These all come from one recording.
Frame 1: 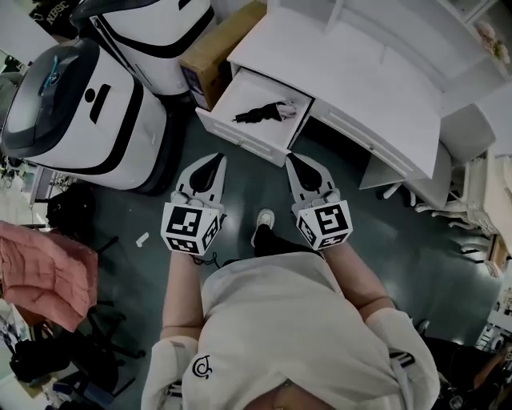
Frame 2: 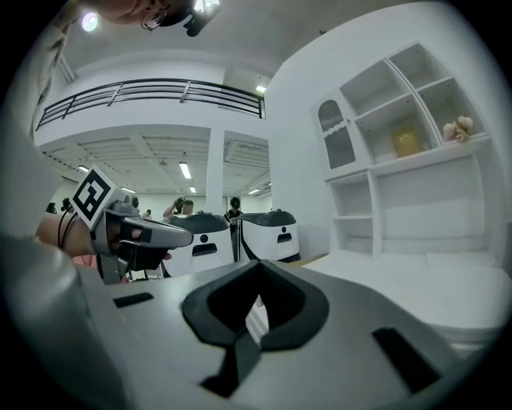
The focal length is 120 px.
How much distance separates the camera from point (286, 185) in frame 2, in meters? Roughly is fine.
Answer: 1.5 meters.
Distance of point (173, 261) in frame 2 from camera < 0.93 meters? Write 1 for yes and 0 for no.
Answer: 1
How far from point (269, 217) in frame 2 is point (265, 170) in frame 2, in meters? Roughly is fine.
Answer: 3.1 meters.
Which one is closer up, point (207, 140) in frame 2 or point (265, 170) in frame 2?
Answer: Point (207, 140) in frame 2.
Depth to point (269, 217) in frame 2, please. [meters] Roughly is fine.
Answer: 1.0 meters.
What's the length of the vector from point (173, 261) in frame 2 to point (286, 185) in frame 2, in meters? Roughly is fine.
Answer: 1.4 meters.
